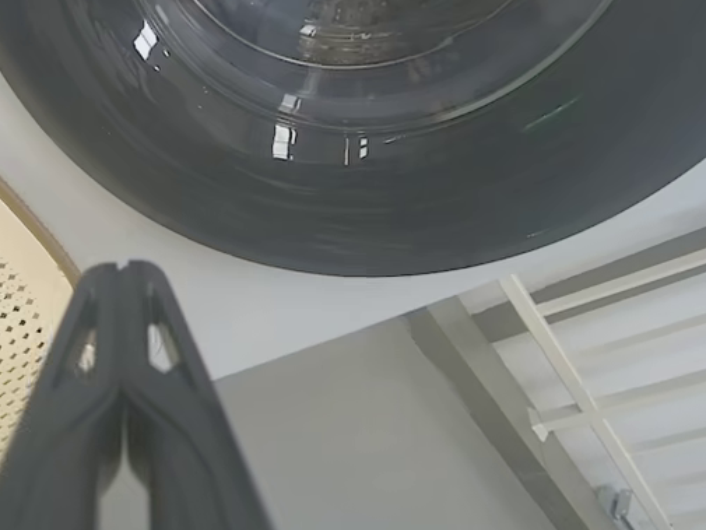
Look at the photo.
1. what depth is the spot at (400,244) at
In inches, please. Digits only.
17.9
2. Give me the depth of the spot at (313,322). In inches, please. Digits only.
22.3
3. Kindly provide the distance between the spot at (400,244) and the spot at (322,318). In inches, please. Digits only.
5.2
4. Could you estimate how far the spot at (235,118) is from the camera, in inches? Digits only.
16.9
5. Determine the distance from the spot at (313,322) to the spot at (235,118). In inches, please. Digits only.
7.8
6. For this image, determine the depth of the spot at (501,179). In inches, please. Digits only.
17.1
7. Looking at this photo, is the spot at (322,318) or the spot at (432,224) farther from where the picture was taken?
spot at (322,318)
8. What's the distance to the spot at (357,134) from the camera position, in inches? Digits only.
17.2
